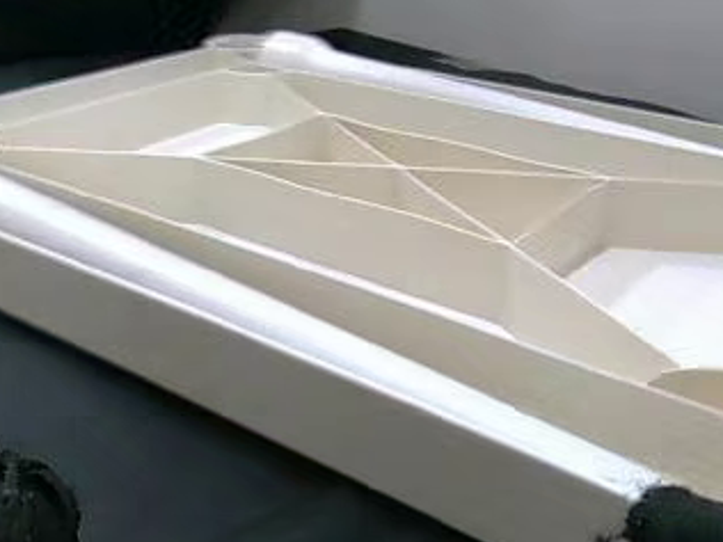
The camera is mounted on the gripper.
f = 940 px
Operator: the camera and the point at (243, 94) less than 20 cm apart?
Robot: Nope
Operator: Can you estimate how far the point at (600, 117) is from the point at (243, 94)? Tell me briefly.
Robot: About 20.8 cm apart.
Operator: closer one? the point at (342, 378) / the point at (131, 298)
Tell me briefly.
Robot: The point at (342, 378).
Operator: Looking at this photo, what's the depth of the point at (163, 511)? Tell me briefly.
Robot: 24.0 cm, roughly.
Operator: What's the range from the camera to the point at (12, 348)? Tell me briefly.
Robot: It's roughly 31.6 cm from the lens.
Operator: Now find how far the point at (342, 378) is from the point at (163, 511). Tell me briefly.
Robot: Approximately 5.9 cm.
